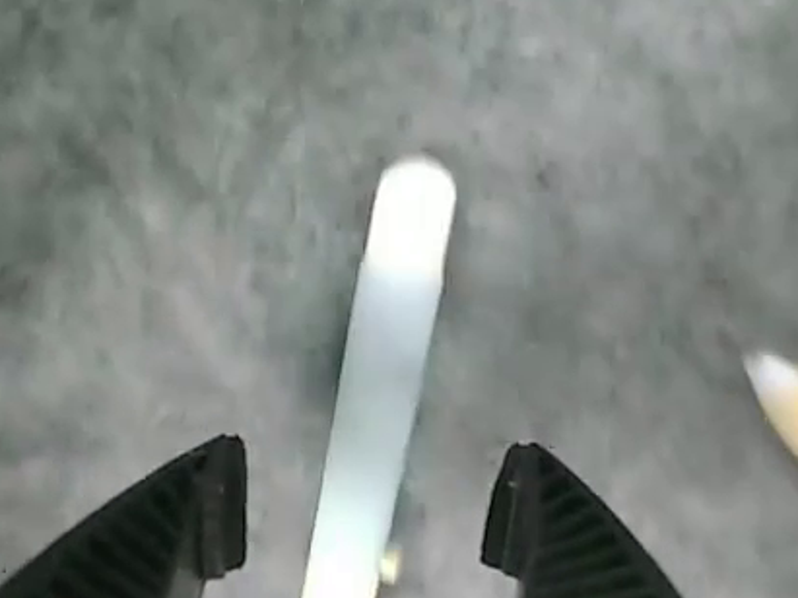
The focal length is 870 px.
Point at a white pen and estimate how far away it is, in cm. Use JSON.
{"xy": [402, 274], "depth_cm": 13.1}
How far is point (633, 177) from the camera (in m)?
0.127
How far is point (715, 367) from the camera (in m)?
0.137
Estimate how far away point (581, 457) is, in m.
0.143
